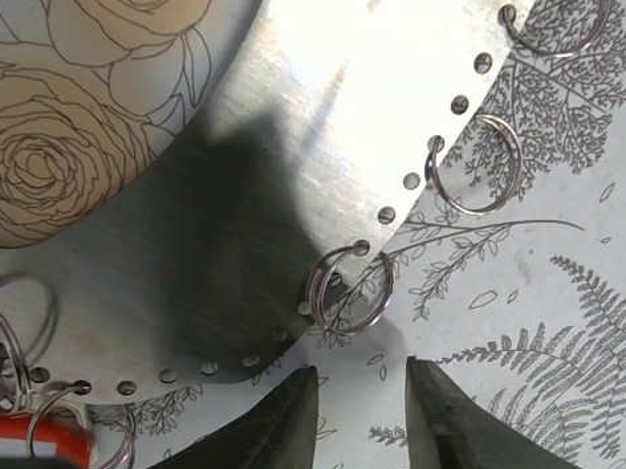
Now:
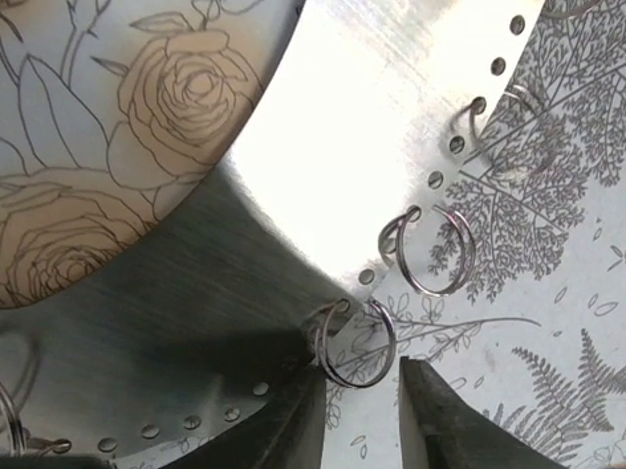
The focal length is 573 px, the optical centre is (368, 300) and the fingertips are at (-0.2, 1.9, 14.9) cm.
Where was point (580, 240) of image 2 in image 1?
out of view
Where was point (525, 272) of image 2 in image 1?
[560, 163]
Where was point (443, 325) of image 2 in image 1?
[464, 227]
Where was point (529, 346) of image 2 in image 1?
[572, 254]
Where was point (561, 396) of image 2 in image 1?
[615, 316]
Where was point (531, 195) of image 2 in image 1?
[560, 66]
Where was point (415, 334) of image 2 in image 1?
[431, 238]
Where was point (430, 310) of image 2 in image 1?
[446, 210]
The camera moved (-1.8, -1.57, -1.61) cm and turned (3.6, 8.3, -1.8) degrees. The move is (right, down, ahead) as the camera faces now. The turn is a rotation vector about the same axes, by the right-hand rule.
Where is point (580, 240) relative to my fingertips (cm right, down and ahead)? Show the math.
Match in image 1: out of view, so can't triangulate
Depth by eye ≈ 17.1 cm
Right of the camera = (x - centre x) · depth / focal length = (580 - 368) · 17.1 / 573 = 6.3 cm
Down from the camera = (y - centre y) · depth / focal length = (240 - 300) · 17.1 / 573 = -1.8 cm
From the fingertips = (right, down, depth) - fingertips = (6.3, -1.8, 17.1) - (-0.2, 1.9, 14.9) = (6.5, -3.7, 2.2) cm
Between the fingers? no
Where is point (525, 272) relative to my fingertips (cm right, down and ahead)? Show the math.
Match in image 1: (560, 163)
Lens distortion: small
With the camera's turn undone = (560, 163) rotated by (-3.6, -8.3, 1.8) degrees = (473, 209)
Shift in y = 209 - 272 = -63 px
Pixels from centre = 209 - 300 = -91 px
Depth = (focal length · move down - pixels from centre · move ahead) / shift = (573 · (-1.57) - (-91) · (-1.61)) / (-63) = (-899.61 - 146.51) / (-63) = -1046.12 / (-63) = 16.6 cm
Right of the camera = (x - centre x) · depth / focal length = (525 - 368) · 16.6 / 573 = 4.5 cm
Down from the camera = (y - centre y) · depth / focal length = (272 - 300) · 16.6 / 573 = -0.8 cm
From the fingertips = (right, down, depth) - fingertips = (4.5, -0.8, 16.6) - (-0.2, 1.9, 14.9) = (4.7, -2.7, 1.7) cm
Between the fingers? no
